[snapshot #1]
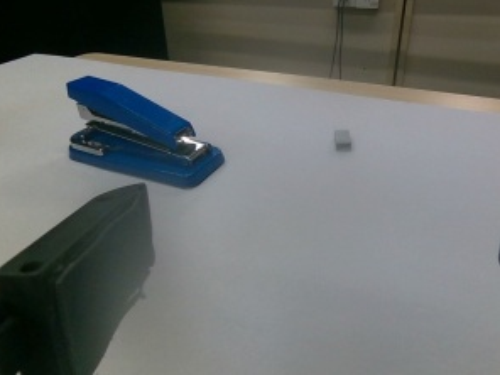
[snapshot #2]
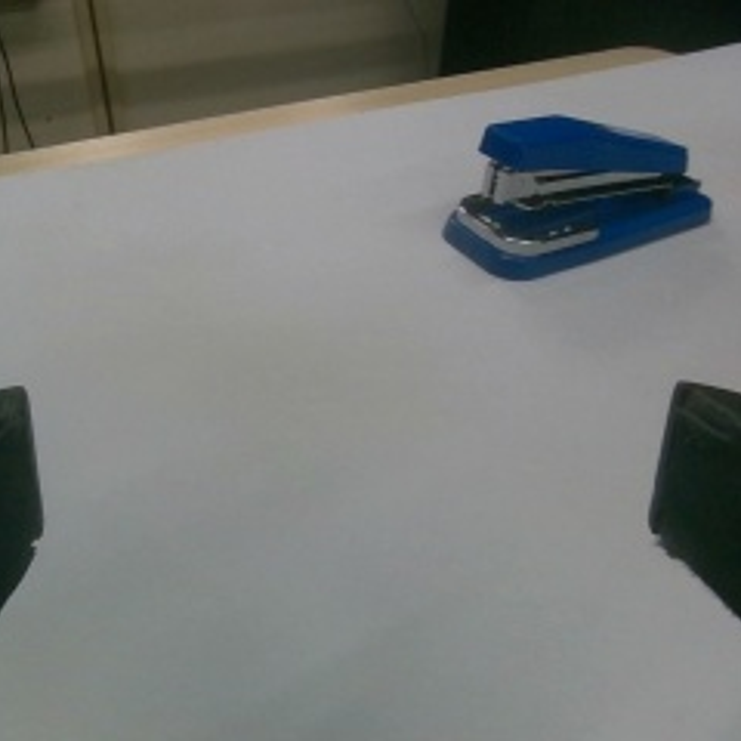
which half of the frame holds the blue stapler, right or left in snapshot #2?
Right.

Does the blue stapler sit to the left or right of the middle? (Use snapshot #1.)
Left.

